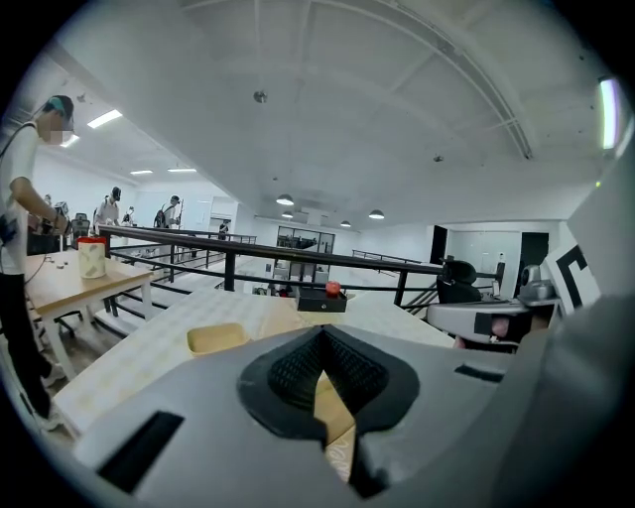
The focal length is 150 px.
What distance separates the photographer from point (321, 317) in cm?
64.7

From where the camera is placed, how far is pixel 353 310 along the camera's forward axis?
0.783 m

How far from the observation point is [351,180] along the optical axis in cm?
465.9

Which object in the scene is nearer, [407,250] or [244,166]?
[244,166]

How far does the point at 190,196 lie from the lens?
4.173 m

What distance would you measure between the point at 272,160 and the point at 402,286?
452.2 centimetres

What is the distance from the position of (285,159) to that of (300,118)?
147.0cm

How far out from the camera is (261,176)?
4.690m

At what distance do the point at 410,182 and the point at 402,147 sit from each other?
4.997 feet

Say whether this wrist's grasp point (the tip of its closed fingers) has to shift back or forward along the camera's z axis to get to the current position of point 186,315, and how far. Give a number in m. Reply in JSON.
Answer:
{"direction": "forward", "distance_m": 0.321}

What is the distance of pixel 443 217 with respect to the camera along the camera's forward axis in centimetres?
368.7

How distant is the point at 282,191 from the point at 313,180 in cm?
155.1

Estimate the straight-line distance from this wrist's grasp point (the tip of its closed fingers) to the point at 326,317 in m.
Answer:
0.599

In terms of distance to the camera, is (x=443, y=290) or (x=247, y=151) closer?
(x=443, y=290)

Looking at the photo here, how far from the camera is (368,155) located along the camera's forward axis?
3.438m

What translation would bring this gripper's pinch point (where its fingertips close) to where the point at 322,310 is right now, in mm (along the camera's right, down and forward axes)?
(12, 230, 595)

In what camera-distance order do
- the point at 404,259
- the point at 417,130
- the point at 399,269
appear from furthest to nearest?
the point at 404,259 > the point at 417,130 > the point at 399,269

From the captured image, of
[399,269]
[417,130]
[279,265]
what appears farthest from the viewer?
[279,265]

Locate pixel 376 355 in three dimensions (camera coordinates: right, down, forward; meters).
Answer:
(0.029, 0.052, 0.064)

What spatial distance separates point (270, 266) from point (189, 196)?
196.50 inches

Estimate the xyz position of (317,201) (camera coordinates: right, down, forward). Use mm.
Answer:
(-87, -2283, 6574)

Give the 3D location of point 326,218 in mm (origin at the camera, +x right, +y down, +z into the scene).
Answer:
(402, -1692, 7422)

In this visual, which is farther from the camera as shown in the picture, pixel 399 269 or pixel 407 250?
pixel 407 250

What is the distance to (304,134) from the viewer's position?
2.967 m

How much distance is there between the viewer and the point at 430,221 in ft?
13.639

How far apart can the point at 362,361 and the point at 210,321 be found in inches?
23.30

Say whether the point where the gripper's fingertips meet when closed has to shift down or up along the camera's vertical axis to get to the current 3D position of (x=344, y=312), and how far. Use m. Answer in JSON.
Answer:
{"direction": "down", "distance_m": 0.256}
